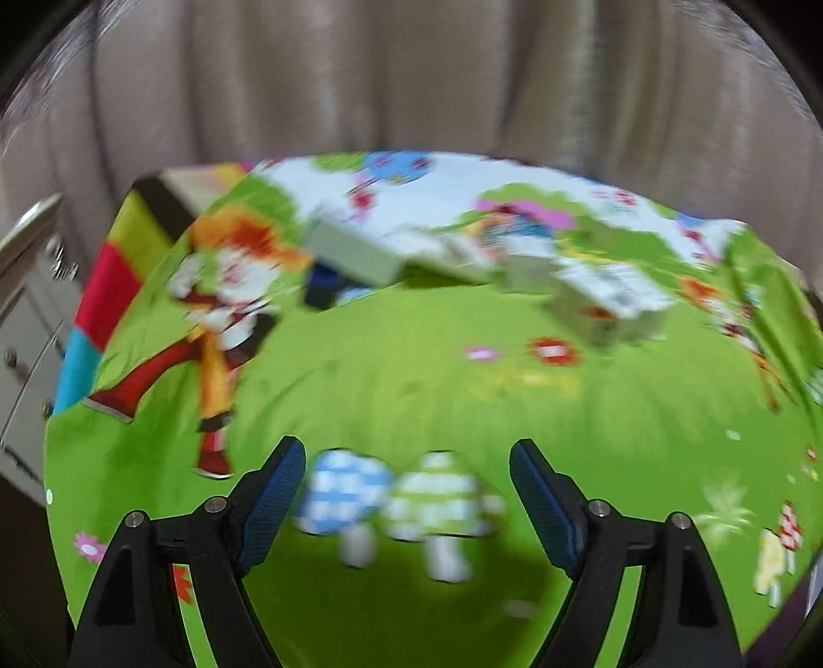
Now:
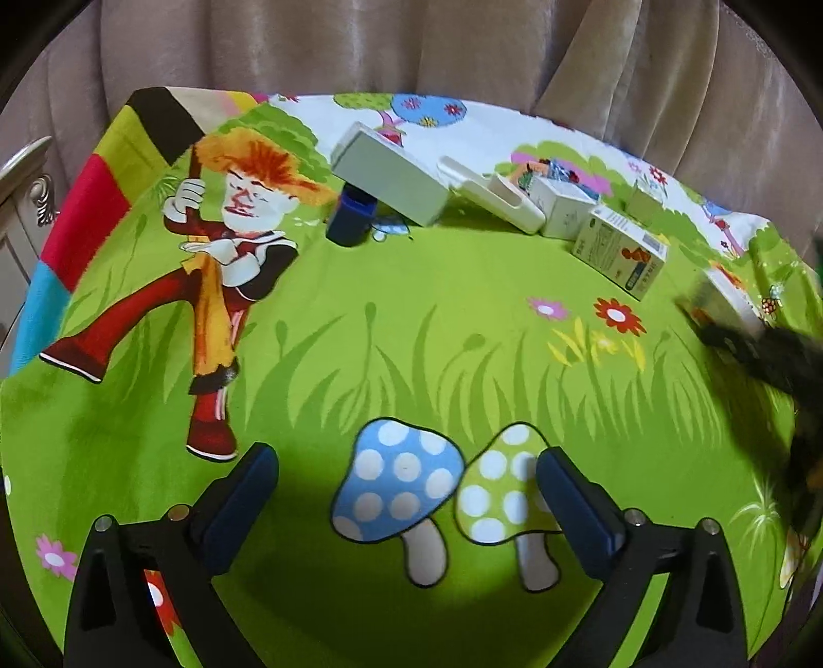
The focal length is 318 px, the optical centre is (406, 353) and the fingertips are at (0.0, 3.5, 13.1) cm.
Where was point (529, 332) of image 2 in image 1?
[463, 375]
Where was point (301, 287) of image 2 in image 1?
[281, 347]
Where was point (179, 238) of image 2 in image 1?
[184, 308]
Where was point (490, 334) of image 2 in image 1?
[429, 380]
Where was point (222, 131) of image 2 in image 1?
[213, 210]
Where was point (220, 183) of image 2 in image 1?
[214, 259]
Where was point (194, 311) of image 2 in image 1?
[199, 368]
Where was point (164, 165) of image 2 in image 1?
[167, 245]
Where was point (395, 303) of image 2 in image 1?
[354, 358]
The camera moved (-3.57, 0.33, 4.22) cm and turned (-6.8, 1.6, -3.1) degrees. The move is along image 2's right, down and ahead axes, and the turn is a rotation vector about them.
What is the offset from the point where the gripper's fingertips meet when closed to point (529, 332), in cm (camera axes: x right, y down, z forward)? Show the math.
Match in image 1: (463, 375)
Lens distortion: too large to triangulate
Depth by eye ~ 16.1 cm
Right of the camera ~ 6.6 cm
Down from the camera ~ -1.2 cm
Offset = (right, down, depth) - fingertips = (6.6, -1.2, 16.1) - (0.0, 3.5, 13.1) = (6.6, -4.7, 3.0) cm
If I closed now, would that point be between the fingertips? no
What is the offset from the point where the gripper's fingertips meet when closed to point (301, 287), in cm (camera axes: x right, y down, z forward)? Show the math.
Match in image 1: (281, 347)
Lens distortion: too large to triangulate
Depth by eye ~ 17.3 cm
Right of the camera ~ -6.1 cm
Down from the camera ~ -3.8 cm
Offset = (right, down, depth) - fingertips = (-6.1, -3.8, 17.3) - (0.0, 3.5, 13.1) = (-6.1, -7.3, 4.2) cm
If I closed now, would that point be between the fingertips? no
